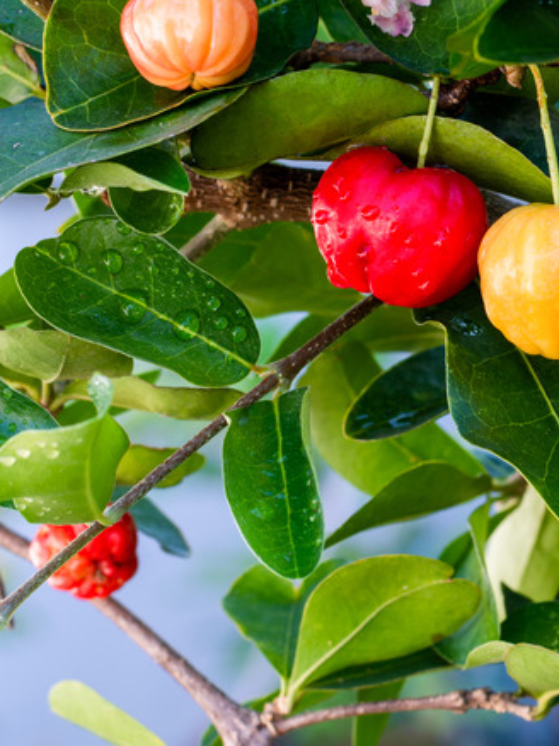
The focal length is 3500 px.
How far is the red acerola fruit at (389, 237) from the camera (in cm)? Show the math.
Endpoints: (312, 225), (488, 225)
Actual size ≈ 2.2 cm
Apparent size = 488 − 312 = 176 px
Distance from the camera = focal length × actual size / apparent size = 3500 × 2.2 / 176 = 43.8 cm
